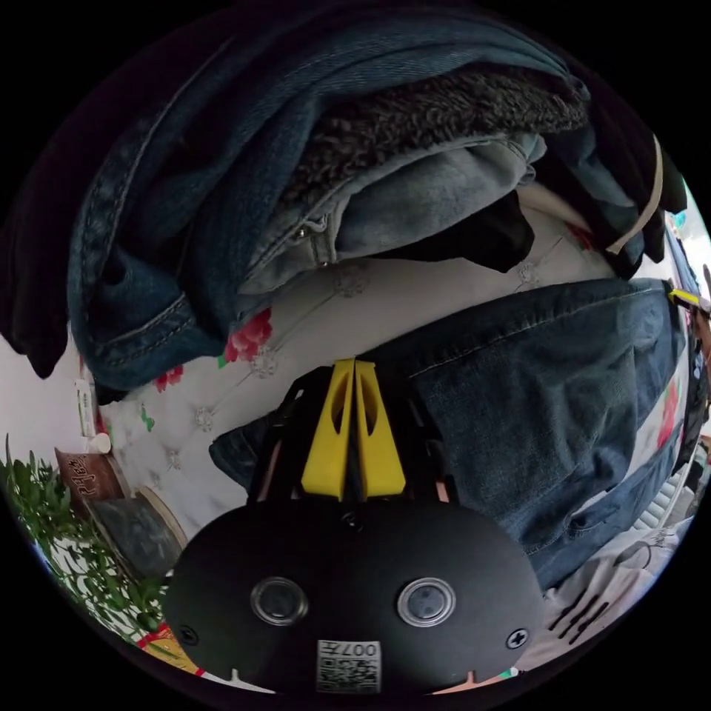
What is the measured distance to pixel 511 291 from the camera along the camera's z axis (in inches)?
6.19
